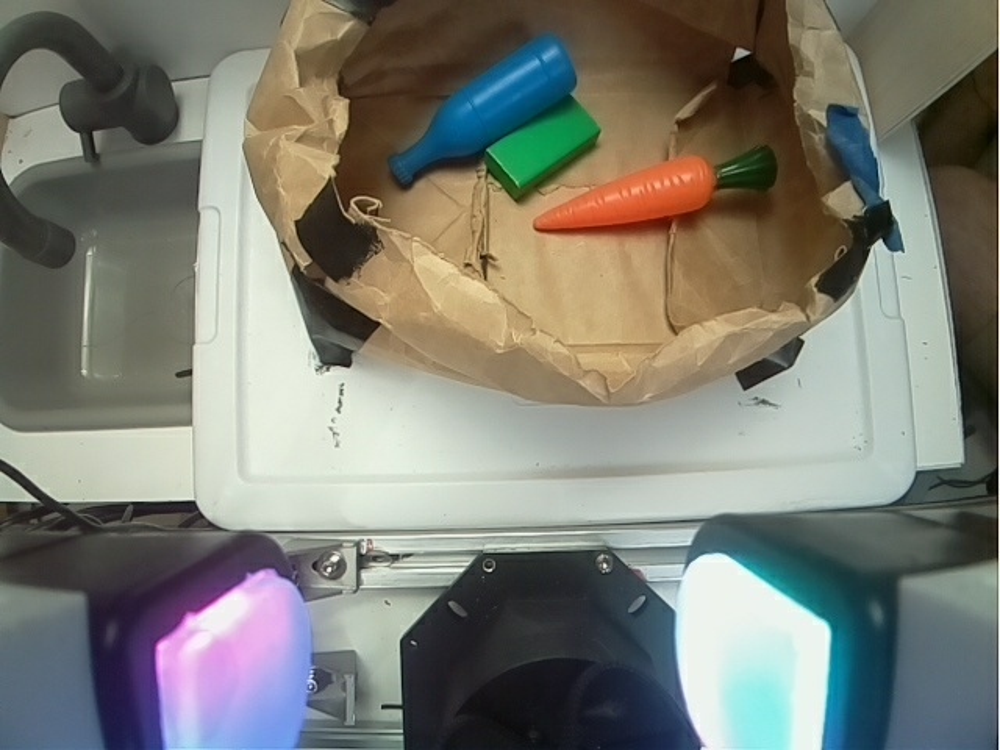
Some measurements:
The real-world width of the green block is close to 3.0 cm.
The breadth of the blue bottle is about 3.3 cm.
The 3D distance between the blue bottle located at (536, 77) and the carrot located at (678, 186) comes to 9.4 cm.
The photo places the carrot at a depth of 26.5 cm.
